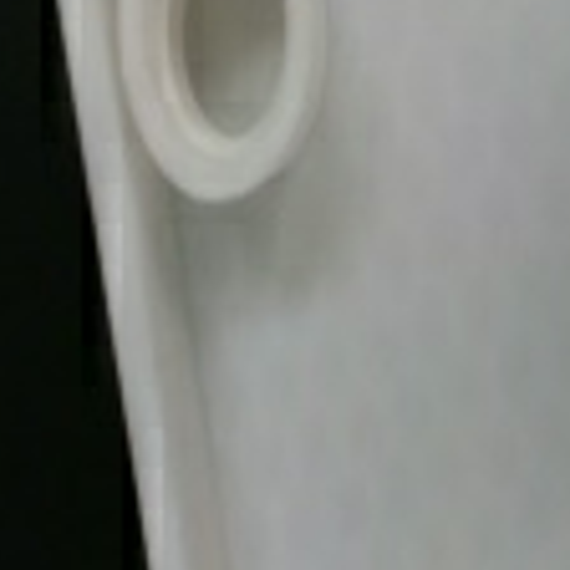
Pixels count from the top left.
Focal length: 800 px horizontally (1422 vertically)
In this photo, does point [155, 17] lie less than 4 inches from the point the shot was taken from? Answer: no
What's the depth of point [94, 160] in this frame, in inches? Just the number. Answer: 5.6
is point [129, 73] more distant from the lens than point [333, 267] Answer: no
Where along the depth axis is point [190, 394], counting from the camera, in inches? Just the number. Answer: 6.4
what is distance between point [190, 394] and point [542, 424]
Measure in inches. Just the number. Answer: 2.7
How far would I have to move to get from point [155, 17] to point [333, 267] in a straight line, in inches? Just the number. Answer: 1.7
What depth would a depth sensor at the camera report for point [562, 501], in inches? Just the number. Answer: 6.2
